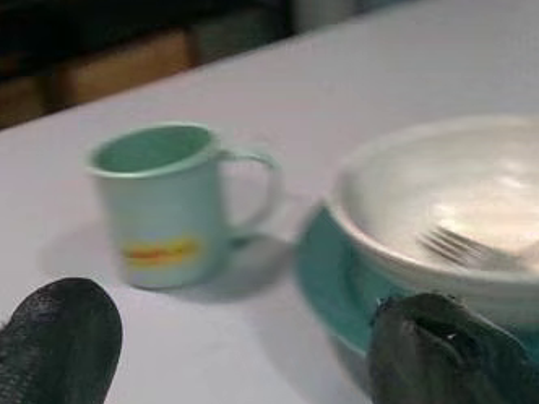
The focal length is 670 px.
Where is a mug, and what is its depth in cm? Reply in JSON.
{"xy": [174, 202], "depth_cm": 35.9}
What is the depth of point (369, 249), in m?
0.272
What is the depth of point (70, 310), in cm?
8.5
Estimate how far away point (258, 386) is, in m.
0.311
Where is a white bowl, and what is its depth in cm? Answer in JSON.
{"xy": [523, 193], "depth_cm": 33.5}
